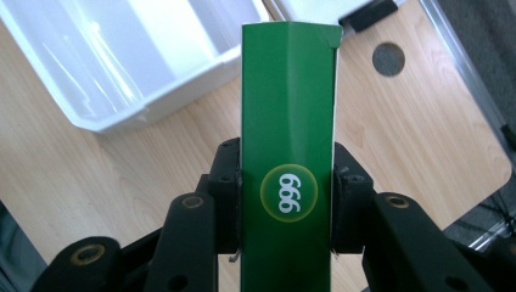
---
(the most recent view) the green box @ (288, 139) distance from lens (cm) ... 8.1
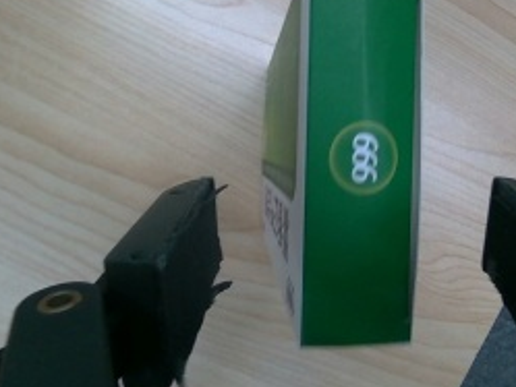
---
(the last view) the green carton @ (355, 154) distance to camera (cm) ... 10.0
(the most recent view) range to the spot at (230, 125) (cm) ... 24.2
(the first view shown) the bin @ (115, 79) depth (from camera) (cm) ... 32.2
